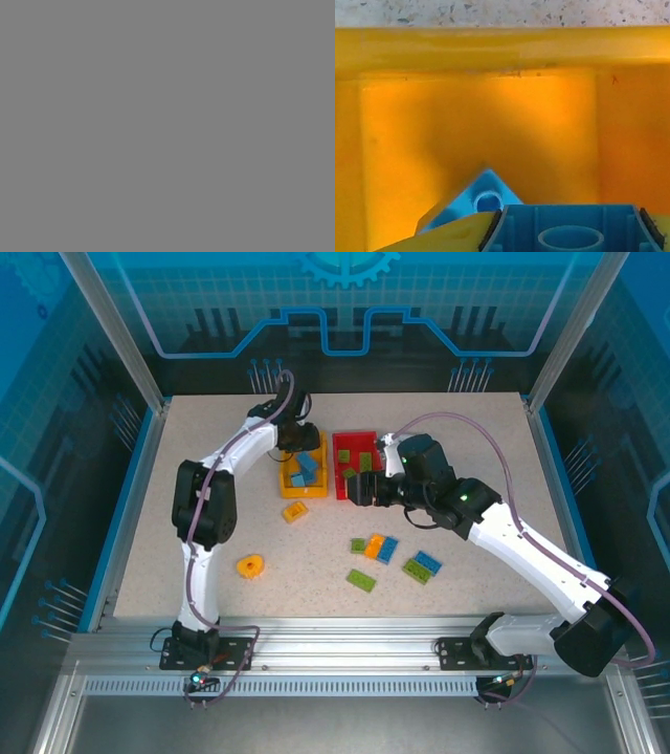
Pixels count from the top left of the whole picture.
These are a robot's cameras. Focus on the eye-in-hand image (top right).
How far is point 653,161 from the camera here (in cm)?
12.3

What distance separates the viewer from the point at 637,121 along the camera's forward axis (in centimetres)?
13.2

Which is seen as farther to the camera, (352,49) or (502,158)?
(502,158)

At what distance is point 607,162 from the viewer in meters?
0.168

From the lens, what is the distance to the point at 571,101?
175mm

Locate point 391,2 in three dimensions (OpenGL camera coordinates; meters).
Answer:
(-0.045, 0.051, -0.169)

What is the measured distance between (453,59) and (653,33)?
0.051 metres

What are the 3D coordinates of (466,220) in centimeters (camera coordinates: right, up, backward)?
(-0.7, -1.9, -8.7)

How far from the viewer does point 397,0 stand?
6.67 inches

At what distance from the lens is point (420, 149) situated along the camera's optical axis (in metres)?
0.172

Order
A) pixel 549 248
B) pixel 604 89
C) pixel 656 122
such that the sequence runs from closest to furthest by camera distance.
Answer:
pixel 549 248 < pixel 656 122 < pixel 604 89

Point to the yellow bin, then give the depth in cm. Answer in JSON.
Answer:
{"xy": [475, 43], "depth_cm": 9.6}

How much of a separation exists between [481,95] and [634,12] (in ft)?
0.265

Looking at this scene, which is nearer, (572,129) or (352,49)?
(352,49)

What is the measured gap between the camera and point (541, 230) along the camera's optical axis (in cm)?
9.0

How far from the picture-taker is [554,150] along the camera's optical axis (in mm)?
177

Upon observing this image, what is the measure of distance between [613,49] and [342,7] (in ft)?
0.387

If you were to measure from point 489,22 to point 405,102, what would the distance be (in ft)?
0.158
